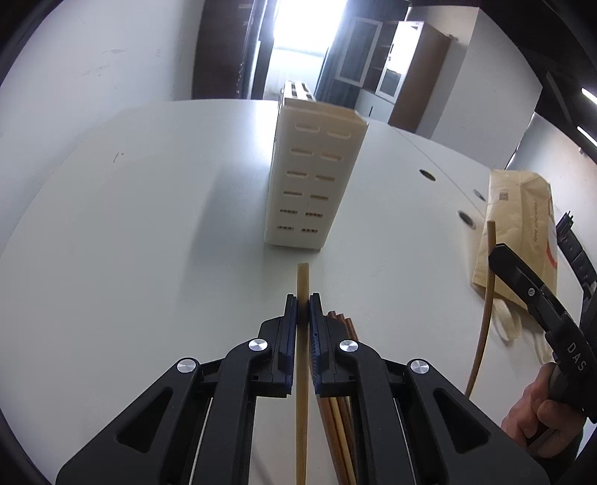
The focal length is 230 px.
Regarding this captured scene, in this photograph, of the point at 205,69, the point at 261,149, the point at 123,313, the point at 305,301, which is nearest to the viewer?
the point at 305,301

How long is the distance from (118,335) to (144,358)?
0.04 m

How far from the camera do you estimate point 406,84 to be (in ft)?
5.41

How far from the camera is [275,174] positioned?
20.8cm

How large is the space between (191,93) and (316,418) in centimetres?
236.8

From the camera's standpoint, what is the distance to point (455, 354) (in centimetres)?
19.7

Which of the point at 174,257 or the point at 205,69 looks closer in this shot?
the point at 174,257

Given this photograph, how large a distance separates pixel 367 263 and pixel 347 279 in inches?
1.62

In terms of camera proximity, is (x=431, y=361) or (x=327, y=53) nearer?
(x=431, y=361)

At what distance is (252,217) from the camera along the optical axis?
0.28 metres

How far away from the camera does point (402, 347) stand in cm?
19.9

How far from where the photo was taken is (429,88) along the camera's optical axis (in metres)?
1.66

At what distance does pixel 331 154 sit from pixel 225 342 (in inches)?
7.47

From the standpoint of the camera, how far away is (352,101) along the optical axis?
2574 millimetres

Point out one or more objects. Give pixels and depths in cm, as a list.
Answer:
- pale chopstick (302, 373): 10.9 cm
- desk (130, 224): 23.0 cm
- cream utensil holder (313, 179): 21.1 cm

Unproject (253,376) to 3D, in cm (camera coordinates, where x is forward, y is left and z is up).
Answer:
(6.6, 1.6, -4.3)

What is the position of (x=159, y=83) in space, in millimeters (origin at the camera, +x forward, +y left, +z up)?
(899, 848, 969)

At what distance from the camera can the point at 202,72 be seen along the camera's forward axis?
1.50m
